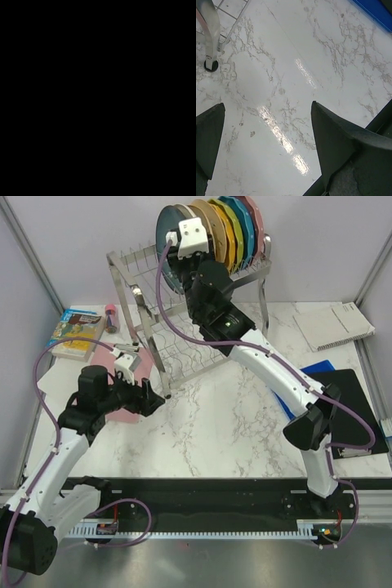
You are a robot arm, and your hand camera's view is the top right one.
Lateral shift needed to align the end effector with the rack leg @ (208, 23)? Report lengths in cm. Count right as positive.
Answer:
-5.5
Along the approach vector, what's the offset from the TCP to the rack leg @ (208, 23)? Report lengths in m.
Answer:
0.071
